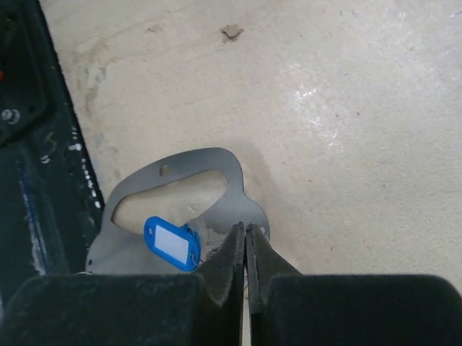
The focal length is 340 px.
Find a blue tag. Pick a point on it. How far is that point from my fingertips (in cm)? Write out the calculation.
Where the fingertips would meet: pixel (246, 225), depth: about 14.8 cm
Blue tag: pixel (171, 240), depth: about 19.1 cm
Forward = object depth - fingertip depth = 19.1 - 14.8 = 4.3 cm
Right of the fingertips: about -4.4 cm
Down from the fingertips: about 1.6 cm
Distance = sqrt(forward^2 + right^2 + down^2) = sqrt(4.3^2 + (-4.4)^2 + 1.6^2) = 6.4 cm
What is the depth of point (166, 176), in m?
0.229
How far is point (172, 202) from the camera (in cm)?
22.8
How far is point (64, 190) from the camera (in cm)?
25.9
